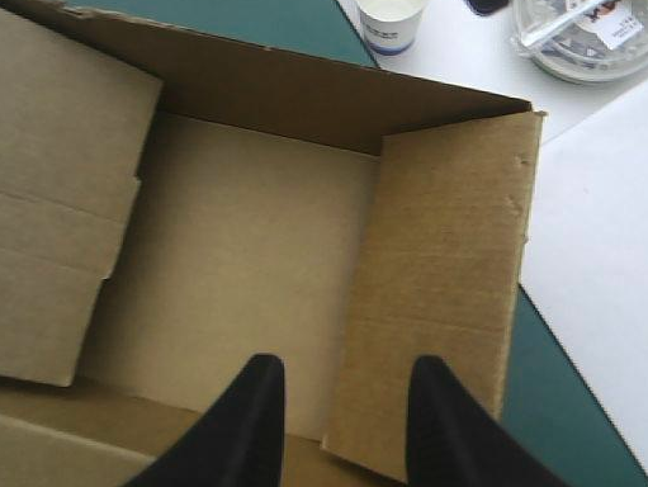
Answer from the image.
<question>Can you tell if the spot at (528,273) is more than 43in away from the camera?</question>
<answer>no</answer>
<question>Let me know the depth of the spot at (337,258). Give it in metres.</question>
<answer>about 0.385m</answer>
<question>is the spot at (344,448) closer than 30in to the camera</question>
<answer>yes</answer>
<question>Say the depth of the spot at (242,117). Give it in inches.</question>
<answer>about 15.0in</answer>
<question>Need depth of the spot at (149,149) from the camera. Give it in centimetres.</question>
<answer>about 41.0cm</answer>
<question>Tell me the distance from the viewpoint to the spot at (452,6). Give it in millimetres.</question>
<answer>about 522mm</answer>
